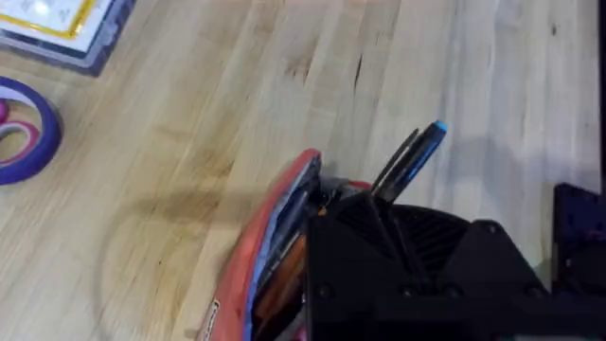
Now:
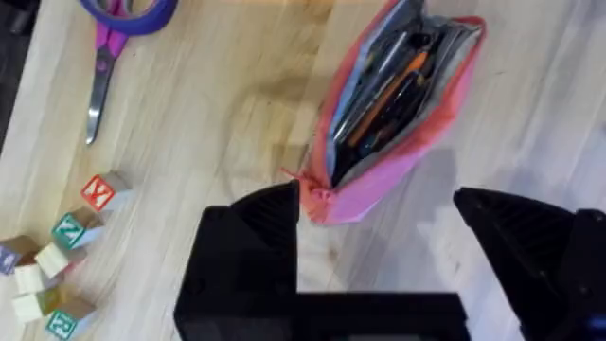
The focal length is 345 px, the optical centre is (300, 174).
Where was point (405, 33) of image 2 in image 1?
[306, 192]
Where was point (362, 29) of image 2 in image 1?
[263, 184]
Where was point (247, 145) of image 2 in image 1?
[128, 317]
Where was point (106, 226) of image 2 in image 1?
out of view
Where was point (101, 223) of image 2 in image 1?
out of view
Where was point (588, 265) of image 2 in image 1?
on the gripper
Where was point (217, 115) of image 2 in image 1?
[90, 280]
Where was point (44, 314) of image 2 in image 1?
out of view
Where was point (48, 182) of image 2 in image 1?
out of view
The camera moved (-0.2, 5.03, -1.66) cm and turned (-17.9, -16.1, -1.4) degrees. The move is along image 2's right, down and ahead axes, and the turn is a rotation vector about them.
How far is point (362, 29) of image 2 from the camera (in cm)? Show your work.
Same point in image 1: (263, 184)
Lens distortion: small
Without the rotation = (263, 184) rotated by (17.9, 16.1, 1.4) degrees = (363, 73)
Shift in y = 73 - 29 = 44 px
Pixels from centre = 73 - 174 = -101 px
Depth = (focal length * move down - pixels from centre * move ahead) / shift = (345 * 5.03 - (-101) * (-1.66)) / 44 = (1735.35 - 167.66) / 44 = 1567.69 / 44 = 35.6 cm
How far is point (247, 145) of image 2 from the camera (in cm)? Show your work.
Same point in image 1: (128, 317)
Lens distortion: small
Without the rotation = (128, 317) rotated by (17.9, 16.1, 1.4) degrees = (243, 192)
Shift in y = 192 - 145 = 47 px
Pixels from centre = 192 - 174 = 18 px
Depth = (focal length * move down - pixels from centre * move ahead) / shift = (345 * 5.03 - 18 * (-1.66)) / 47 = (1735.35 - (-29.88)) / 47 = 1765.23 / 47 = 37.6 cm
